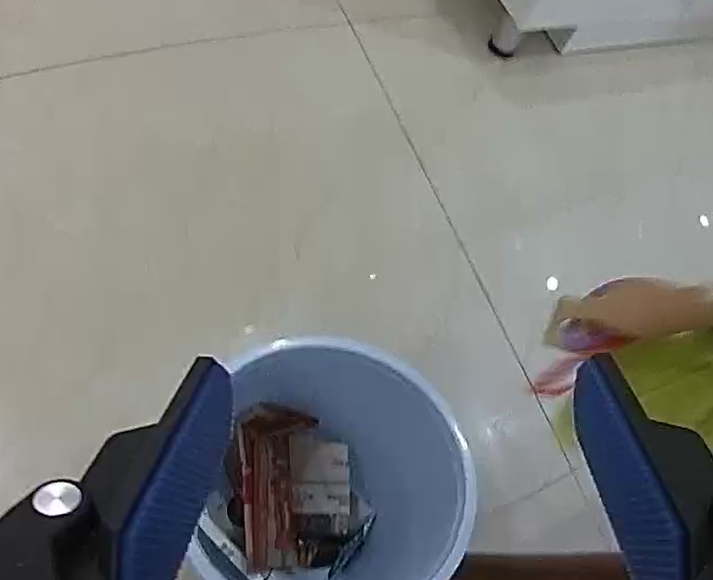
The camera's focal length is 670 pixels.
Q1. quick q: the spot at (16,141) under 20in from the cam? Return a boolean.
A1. false

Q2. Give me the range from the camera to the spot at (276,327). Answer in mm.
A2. 808mm

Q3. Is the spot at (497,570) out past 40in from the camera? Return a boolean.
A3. false

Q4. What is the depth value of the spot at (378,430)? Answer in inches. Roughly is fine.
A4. 25in

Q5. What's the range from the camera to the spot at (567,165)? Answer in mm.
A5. 1040mm

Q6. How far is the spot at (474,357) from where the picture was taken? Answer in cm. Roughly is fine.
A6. 86cm

